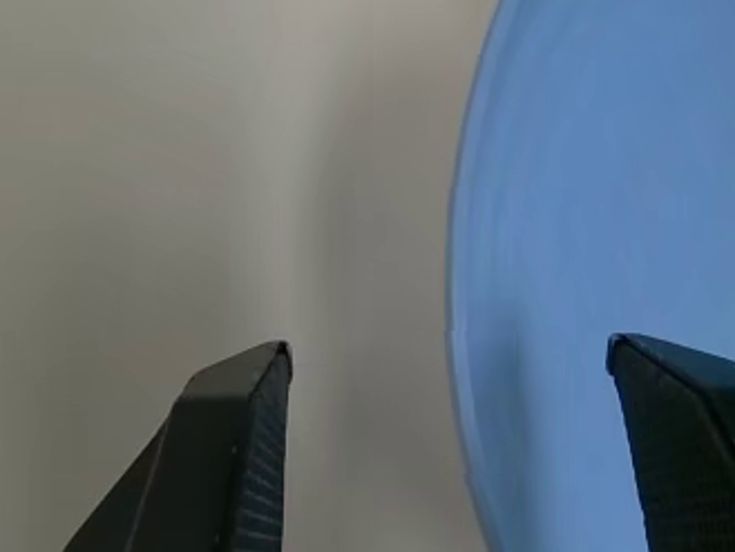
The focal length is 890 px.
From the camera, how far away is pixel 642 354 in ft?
0.31

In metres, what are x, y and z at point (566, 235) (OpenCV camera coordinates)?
(0.028, -0.006, 0.125)

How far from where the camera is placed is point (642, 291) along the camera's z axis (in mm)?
132

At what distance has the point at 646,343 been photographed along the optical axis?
0.319 ft

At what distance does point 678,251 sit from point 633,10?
3.7 cm

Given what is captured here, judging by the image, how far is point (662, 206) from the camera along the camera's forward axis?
13.4 centimetres

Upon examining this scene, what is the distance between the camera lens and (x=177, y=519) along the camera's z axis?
68 mm

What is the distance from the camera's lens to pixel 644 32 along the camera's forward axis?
128 millimetres

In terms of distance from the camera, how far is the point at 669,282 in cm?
13.5

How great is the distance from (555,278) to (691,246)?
0.090 feet

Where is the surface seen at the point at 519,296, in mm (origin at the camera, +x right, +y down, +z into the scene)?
(20, 3, 119)

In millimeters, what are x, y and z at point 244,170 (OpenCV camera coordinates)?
(-26, -22, 188)

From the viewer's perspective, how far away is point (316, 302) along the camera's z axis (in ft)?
0.60

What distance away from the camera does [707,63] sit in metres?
0.14
